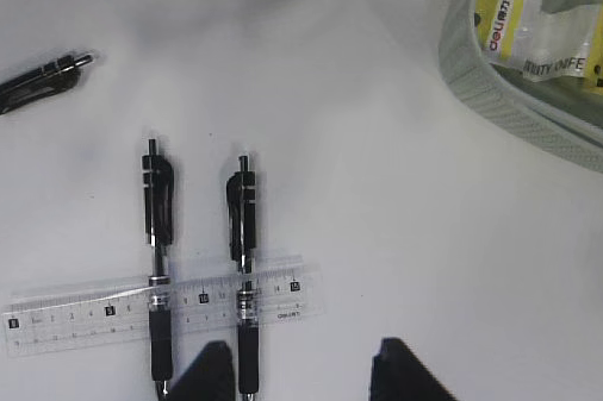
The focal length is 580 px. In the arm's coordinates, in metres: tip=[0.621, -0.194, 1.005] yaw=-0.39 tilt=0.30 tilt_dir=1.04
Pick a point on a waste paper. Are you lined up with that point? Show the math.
Waste paper: at (554, 45)
Going straight down, the gripper lands at: (278, 230)
Offset right in the picture ≈ 0.152 m
Offset up in the picture ≈ 0.100 m
Picture right, in the arm's axes = (cos(yaw), sin(yaw)) = (cos(-0.39), sin(-0.39)) = (0.925, -0.380)
Picture up, in the arm's axes = (-sin(yaw), cos(yaw)) = (0.380, 0.925)
Move = offset right × picture right + offset up × picture up = 0.152 × (0.925, -0.380) + 0.100 × (0.380, 0.925) = (0.179, 0.035) m
Goal = tip + move = (0.621, -0.194) + (0.179, 0.035) = (0.800, -0.159) m
Distance to move = √(0.179² + 0.035²) = 0.182 m
Lined up (within 0.02 m)? 0.182 ≥ 0.02, so no
